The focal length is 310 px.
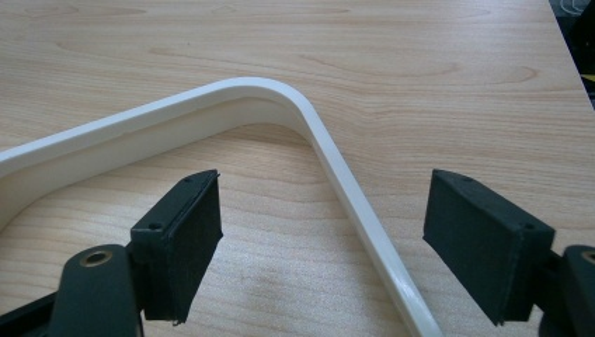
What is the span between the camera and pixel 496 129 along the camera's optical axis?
0.154 metres

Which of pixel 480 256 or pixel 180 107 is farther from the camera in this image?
pixel 180 107

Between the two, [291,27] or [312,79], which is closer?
[312,79]

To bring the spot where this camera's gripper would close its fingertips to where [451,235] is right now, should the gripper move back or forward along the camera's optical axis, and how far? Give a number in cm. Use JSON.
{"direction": "back", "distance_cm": 2.7}

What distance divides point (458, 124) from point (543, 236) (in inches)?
4.26

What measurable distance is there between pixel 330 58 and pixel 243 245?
13.3 cm

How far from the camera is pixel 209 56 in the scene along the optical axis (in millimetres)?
216

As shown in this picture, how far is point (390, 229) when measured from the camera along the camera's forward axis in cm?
13.2

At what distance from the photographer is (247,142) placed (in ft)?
0.551

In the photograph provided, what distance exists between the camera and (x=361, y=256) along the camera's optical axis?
0.127m

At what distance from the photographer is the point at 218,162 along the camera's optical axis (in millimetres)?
163

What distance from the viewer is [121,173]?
166mm

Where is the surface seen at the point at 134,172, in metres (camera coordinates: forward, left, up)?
(0.166, 0.089, -0.002)

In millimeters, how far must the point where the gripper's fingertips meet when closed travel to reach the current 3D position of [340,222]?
31

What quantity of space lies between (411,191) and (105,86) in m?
0.210

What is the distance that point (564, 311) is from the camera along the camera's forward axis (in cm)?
6.0

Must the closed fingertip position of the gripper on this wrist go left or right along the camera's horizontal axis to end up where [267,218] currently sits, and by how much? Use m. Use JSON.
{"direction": "left", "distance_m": 0.022}

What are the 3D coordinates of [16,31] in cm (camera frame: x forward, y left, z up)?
(26.8, 24.7, 12.1)

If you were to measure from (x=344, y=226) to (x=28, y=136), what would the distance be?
0.204m

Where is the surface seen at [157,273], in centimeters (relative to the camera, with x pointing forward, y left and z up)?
(6.5, 3.0, -2.2)

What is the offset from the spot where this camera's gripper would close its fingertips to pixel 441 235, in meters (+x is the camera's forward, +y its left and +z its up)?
(-0.022, -0.034, -0.011)

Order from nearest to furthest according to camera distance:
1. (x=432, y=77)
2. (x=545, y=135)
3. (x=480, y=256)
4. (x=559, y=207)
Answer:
(x=480, y=256) → (x=559, y=207) → (x=545, y=135) → (x=432, y=77)

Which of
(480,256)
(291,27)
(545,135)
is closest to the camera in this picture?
(480,256)

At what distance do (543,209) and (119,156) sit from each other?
205 mm

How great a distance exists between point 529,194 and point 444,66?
3.56 inches

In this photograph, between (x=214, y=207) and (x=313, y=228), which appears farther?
(x=313, y=228)

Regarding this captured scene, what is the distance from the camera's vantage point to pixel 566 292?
59 mm
